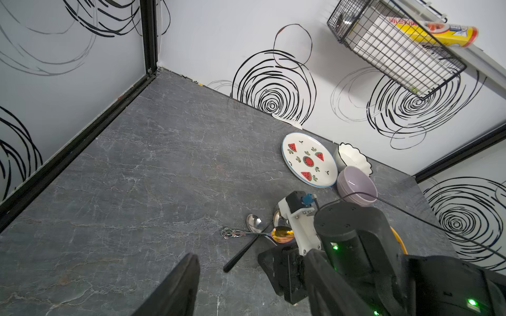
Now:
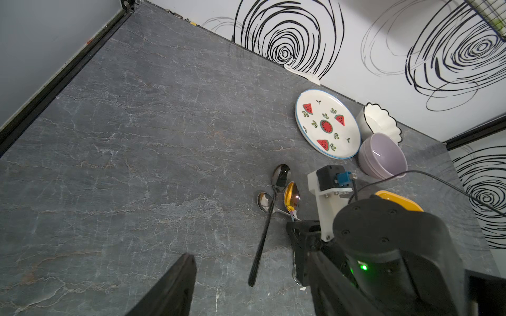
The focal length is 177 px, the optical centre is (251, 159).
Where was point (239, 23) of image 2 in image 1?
[236, 84]
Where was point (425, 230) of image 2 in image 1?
moved
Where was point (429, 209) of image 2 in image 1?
[405, 232]
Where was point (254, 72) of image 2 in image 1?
[248, 119]
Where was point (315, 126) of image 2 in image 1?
[299, 161]
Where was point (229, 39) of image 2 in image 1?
[228, 95]
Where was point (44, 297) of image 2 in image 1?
[74, 297]
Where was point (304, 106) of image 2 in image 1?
[289, 145]
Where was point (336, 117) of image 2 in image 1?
[316, 154]
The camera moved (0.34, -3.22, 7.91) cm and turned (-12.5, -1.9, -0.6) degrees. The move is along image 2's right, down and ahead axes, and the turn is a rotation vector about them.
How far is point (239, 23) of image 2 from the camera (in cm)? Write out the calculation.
Same point in image 1: (236, 84)
Lens distortion: small, but non-square pixels can throw off triangulation
Depth ~ 49.5 cm
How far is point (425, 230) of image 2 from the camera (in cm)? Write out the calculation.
Same point in image 1: it moved, so can't triangulate
Depth ~ 11.6 cm
